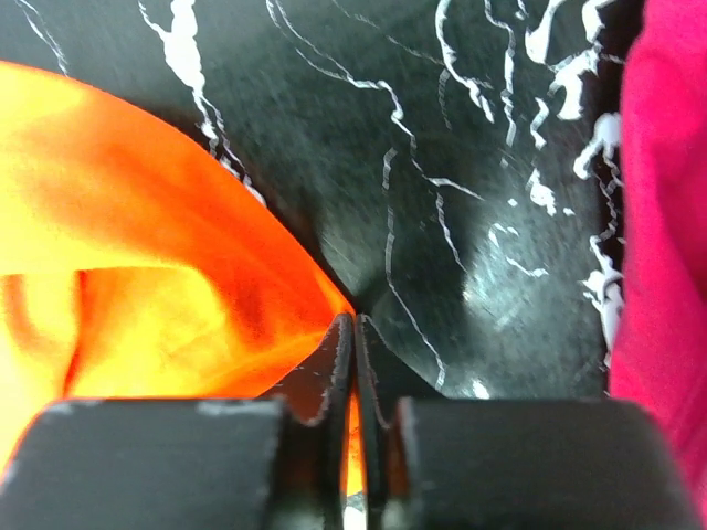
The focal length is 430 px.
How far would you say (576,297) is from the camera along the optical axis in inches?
5.57

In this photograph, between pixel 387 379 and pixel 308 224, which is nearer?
pixel 387 379

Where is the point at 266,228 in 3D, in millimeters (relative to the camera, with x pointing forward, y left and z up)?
(144, 30, 14)

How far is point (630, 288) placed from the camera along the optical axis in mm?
124

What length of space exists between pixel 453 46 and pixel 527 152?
3.9 cm

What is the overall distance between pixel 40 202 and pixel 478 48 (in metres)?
0.136

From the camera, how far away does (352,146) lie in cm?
14.0

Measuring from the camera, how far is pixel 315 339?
149mm

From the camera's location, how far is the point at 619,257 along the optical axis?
5.40 inches

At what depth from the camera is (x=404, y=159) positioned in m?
0.139

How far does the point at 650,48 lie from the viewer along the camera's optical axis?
0.106 m

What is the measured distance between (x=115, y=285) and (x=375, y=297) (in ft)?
0.296

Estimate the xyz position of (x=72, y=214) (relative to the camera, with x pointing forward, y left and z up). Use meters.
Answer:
(0.125, 0.083, 0.016)

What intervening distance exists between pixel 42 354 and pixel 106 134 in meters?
0.082

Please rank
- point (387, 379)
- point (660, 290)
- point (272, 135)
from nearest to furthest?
point (387, 379) < point (660, 290) < point (272, 135)

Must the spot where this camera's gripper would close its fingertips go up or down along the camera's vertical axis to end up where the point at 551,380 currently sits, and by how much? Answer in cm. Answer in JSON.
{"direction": "down", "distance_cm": 1.9}

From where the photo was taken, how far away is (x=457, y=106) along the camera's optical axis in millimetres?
133

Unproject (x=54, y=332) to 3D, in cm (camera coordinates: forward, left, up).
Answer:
(15.0, 10.7, -2.2)

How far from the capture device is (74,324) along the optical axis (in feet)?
0.497

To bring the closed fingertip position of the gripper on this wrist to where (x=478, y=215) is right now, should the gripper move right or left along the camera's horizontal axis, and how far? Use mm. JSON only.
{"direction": "right", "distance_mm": 41}

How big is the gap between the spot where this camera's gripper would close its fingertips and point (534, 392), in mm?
68

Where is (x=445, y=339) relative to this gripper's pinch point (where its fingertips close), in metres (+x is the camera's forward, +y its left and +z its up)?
(0.001, -0.032, -0.005)

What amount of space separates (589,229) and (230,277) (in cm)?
11.6

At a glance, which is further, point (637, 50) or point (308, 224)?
point (308, 224)

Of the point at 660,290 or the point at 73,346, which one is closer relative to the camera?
the point at 660,290

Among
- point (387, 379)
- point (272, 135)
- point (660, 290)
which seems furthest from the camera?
point (272, 135)

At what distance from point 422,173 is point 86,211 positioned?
0.334 feet
